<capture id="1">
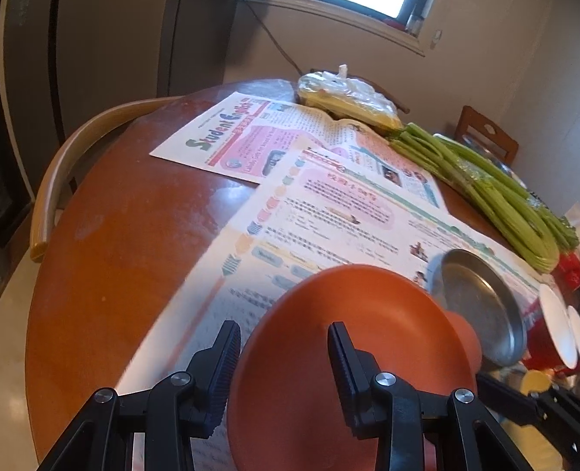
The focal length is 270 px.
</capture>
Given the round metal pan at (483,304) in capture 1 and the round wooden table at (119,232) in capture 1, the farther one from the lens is the round metal pan.
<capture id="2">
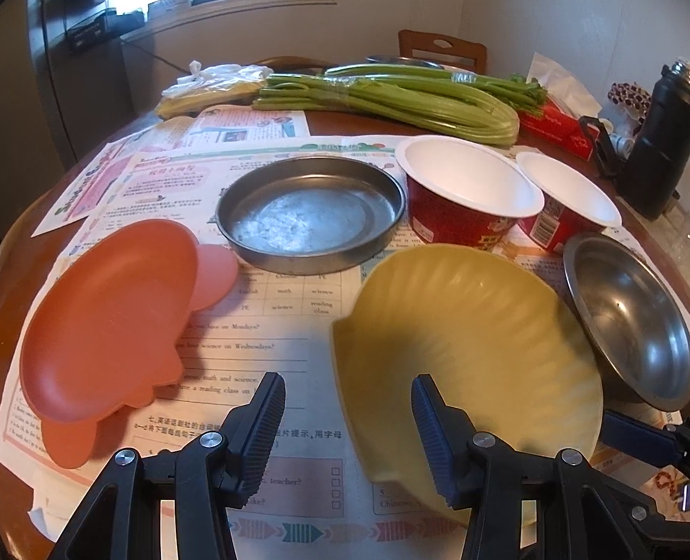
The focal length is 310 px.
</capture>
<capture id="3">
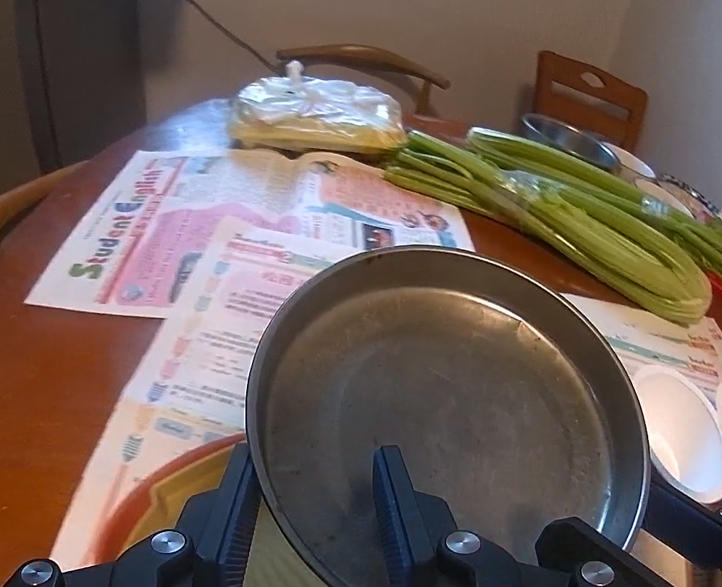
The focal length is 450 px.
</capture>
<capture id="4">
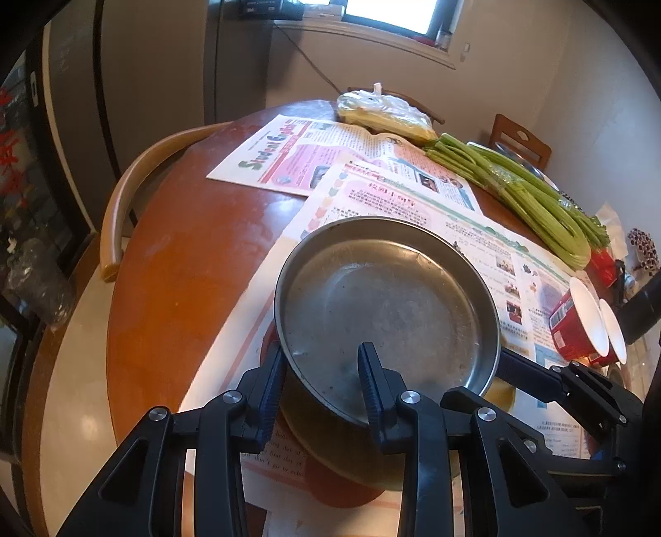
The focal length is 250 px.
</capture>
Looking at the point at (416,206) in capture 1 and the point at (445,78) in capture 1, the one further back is the point at (445,78) in capture 1.
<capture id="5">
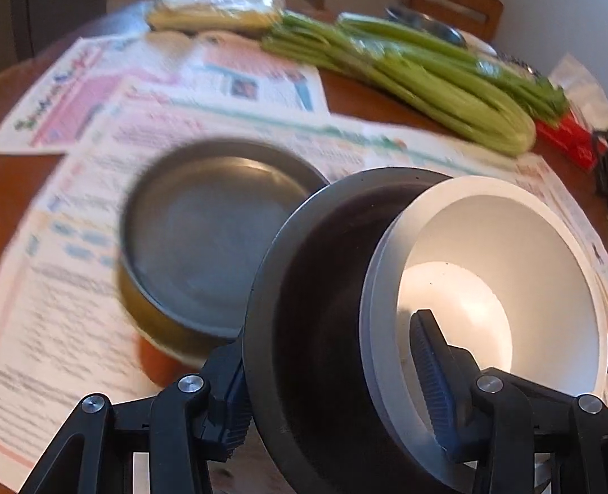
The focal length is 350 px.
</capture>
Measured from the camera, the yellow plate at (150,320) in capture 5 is 15.6 centimeters away.
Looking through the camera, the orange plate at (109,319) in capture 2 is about 15.7 centimeters away.
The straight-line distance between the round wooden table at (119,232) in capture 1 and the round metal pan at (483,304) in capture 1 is 35.4 centimeters.
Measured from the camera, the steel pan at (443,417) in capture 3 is 15.3 centimeters away.
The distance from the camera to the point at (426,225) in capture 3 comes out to 44.5 centimeters.
